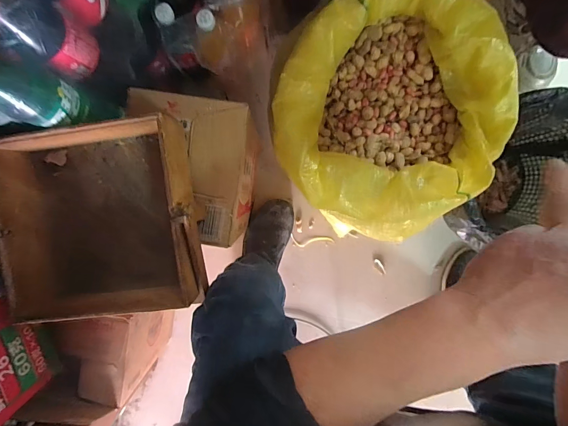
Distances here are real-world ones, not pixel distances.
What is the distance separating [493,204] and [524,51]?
0.316m

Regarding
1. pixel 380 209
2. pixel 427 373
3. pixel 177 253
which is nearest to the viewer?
pixel 427 373

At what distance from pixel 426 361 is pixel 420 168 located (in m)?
0.333

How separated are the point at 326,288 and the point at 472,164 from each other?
0.446 metres

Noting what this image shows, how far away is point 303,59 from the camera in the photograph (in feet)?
1.552

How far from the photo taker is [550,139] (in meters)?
0.684

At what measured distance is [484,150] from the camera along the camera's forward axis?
19.77 inches

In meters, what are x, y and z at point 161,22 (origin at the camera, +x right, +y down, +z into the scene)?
(-0.206, -0.319, 0.544)

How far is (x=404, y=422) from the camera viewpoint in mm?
499

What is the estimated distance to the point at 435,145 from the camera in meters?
0.560

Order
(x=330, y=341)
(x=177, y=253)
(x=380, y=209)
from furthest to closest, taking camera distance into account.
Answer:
(x=380, y=209), (x=177, y=253), (x=330, y=341)

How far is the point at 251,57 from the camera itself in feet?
2.496

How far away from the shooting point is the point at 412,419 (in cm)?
49.9

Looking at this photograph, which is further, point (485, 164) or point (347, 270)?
point (347, 270)

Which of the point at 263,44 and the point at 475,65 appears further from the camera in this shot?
the point at 263,44

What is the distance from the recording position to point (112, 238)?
0.531 meters

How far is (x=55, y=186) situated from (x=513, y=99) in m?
0.677

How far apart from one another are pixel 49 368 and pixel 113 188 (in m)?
0.323

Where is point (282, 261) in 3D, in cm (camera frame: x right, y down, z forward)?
(-0.7, 11.8, 82.3)

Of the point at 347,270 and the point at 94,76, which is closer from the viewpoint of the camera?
the point at 94,76

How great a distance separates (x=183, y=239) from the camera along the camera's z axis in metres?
0.432

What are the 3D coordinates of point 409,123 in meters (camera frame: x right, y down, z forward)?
(0.200, -0.144, 0.557)

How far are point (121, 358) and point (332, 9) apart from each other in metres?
0.643
